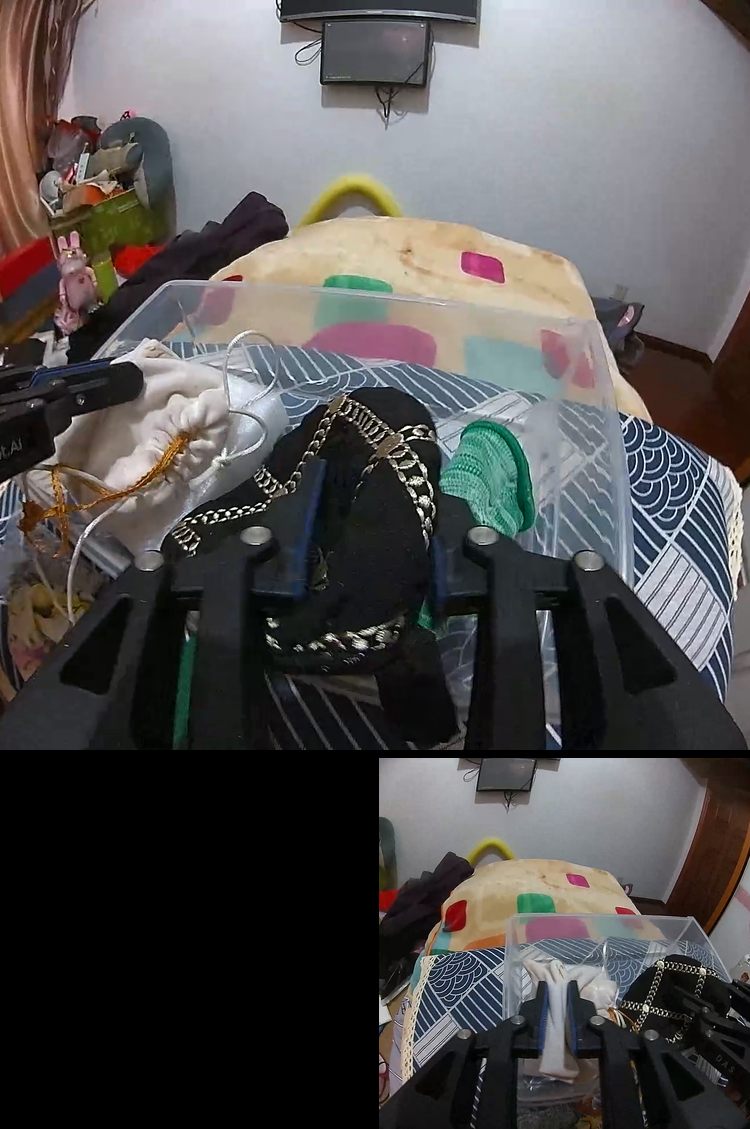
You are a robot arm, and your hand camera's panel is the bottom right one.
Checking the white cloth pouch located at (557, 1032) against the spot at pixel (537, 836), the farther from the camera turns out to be the spot at pixel (537, 836).
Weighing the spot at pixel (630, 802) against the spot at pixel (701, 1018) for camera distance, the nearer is the spot at pixel (701, 1018).
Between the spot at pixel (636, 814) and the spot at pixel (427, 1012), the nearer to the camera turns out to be the spot at pixel (427, 1012).
